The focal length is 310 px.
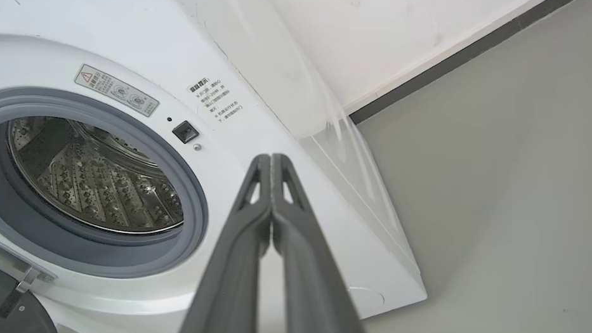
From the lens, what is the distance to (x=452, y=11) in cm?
81.8

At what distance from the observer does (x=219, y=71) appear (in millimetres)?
280

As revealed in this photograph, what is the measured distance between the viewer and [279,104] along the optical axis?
0.35 metres

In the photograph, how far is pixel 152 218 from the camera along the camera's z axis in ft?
2.47

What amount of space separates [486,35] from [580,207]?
53.6cm

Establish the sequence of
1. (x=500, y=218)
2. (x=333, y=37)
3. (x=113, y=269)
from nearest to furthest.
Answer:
(x=113, y=269)
(x=500, y=218)
(x=333, y=37)

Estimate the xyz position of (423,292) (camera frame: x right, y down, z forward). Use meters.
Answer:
(0.204, 0.201, 0.533)

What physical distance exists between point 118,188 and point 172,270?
383 millimetres

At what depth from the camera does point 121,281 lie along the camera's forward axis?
1.717ft

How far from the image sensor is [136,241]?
1.837 ft

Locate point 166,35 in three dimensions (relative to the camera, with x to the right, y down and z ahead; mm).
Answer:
(-113, -114, 257)

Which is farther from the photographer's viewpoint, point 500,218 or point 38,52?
point 500,218

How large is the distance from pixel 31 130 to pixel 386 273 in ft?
2.39

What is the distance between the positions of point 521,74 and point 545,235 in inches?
16.82

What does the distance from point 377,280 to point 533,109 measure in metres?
0.51

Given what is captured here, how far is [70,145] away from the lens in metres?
0.70

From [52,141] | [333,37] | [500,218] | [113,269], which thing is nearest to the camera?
[113,269]

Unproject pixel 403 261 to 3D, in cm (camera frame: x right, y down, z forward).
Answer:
(16.4, 14.5, 50.6)

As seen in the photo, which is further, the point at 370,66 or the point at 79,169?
the point at 370,66

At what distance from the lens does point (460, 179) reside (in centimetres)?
68.1

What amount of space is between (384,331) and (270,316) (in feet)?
0.66

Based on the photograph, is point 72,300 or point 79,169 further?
point 79,169

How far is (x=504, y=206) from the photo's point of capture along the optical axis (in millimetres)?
592
